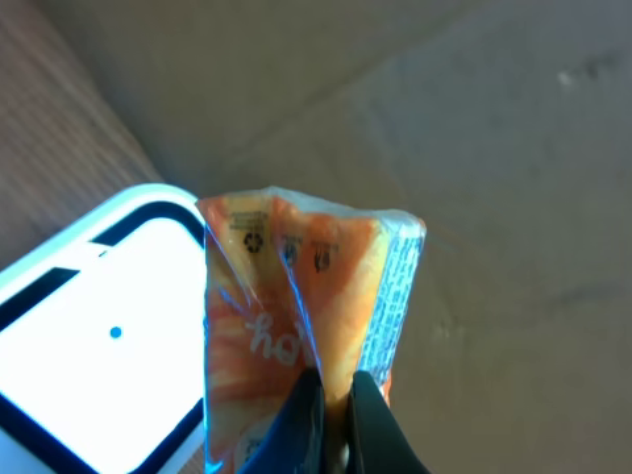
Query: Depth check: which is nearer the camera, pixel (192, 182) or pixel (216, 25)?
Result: pixel (216, 25)
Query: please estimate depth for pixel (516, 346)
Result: 22.5 centimeters
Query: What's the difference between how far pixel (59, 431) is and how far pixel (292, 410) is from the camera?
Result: 5.9 centimeters
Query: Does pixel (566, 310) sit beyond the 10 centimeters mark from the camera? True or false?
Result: true
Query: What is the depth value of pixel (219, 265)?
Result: 9.9 centimeters
